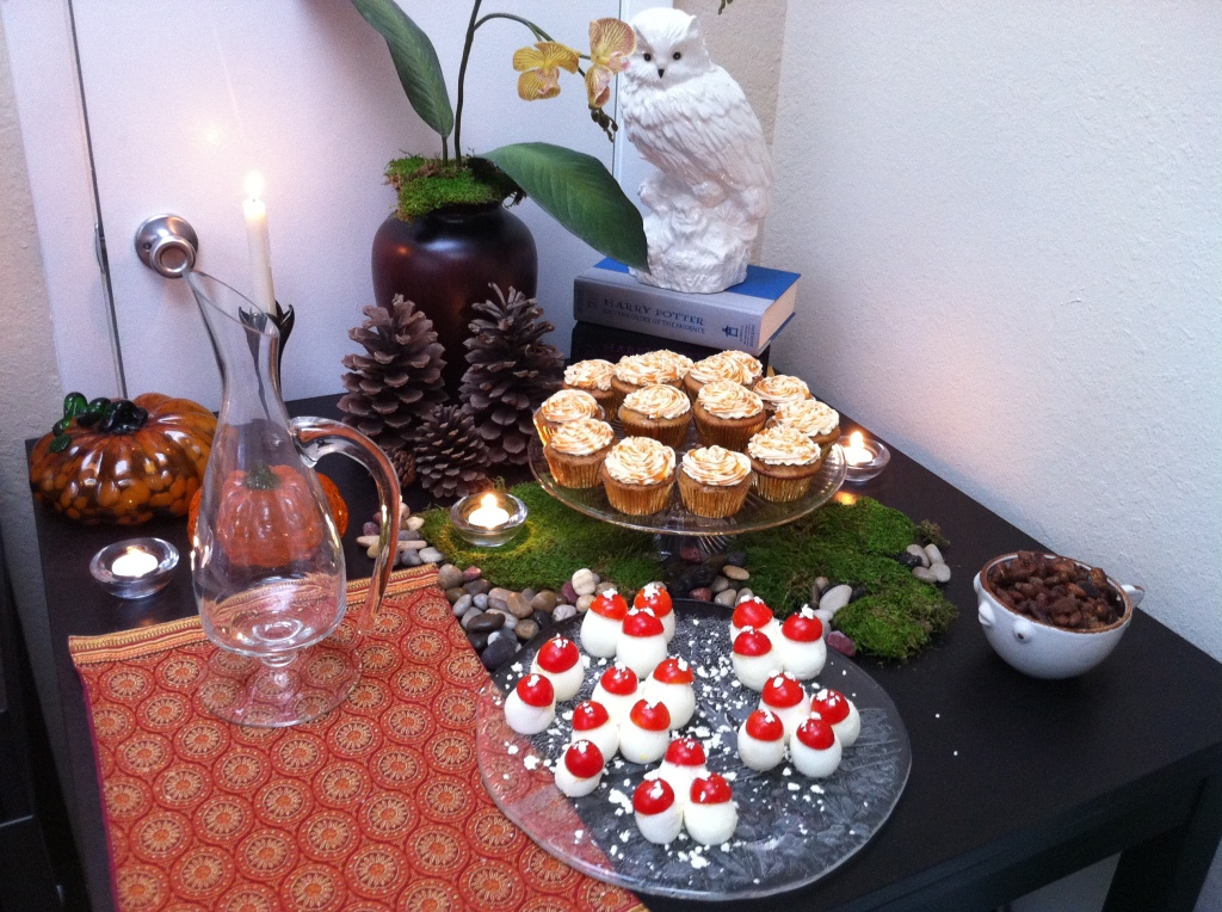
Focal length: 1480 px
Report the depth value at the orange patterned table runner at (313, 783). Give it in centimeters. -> 105.1 centimeters
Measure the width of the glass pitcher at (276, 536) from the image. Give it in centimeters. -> 15.5 centimeters
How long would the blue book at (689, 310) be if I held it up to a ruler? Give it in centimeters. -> 22.9 centimeters
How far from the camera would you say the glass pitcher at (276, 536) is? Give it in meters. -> 1.108 meters
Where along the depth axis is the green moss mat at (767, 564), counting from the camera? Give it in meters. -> 1.309 meters
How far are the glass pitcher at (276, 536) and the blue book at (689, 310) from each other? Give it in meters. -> 0.577 meters
